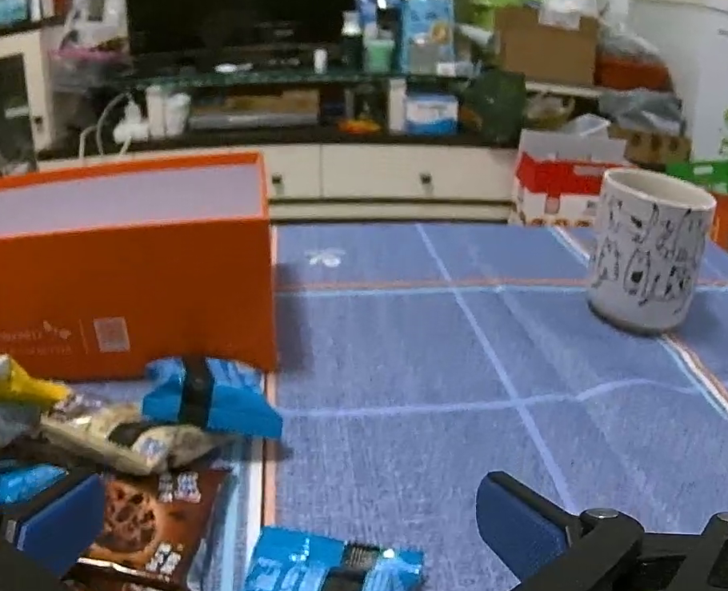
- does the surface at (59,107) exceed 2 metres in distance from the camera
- No
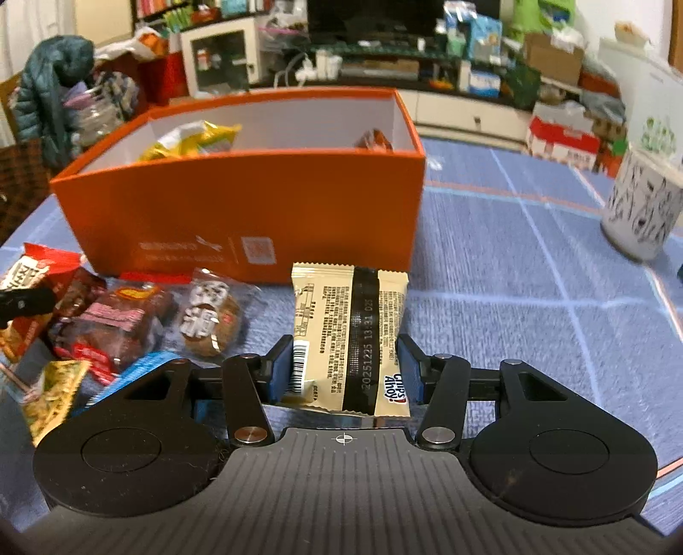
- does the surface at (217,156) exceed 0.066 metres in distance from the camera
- Yes
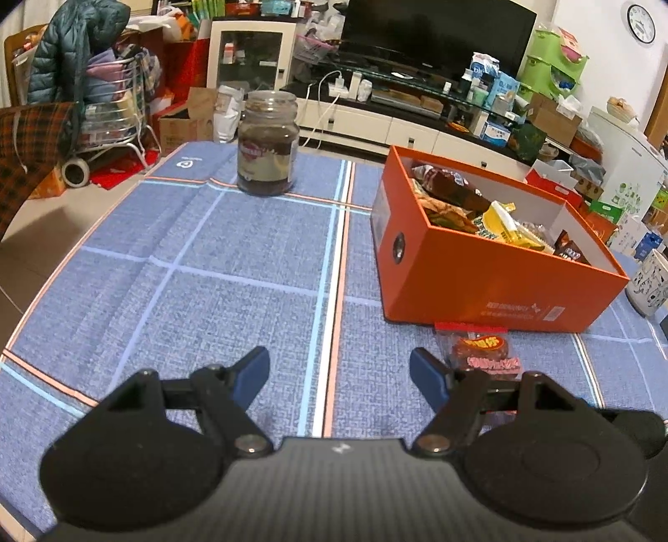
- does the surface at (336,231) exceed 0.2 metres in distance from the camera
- Yes
